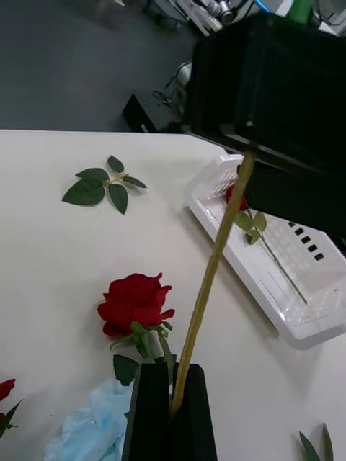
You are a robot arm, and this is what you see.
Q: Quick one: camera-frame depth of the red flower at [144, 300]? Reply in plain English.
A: The distance from the camera to the red flower at [144, 300] is 0.313m.
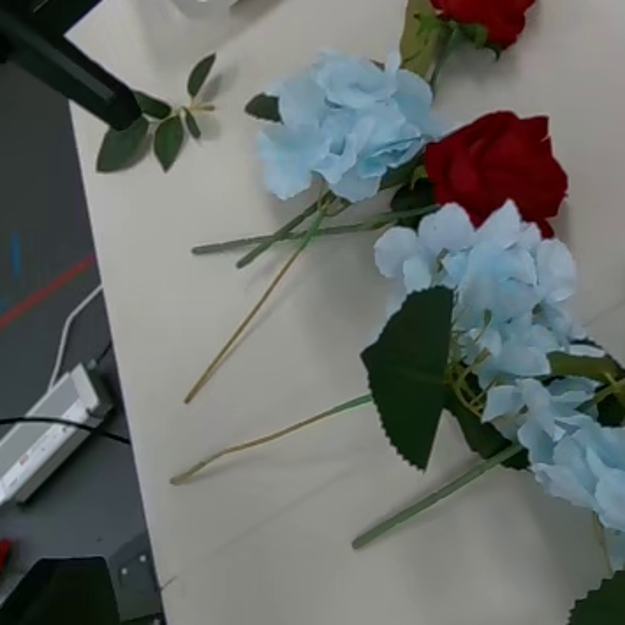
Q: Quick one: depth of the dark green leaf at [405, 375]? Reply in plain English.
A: The distance from the camera to the dark green leaf at [405, 375] is 0.310m.
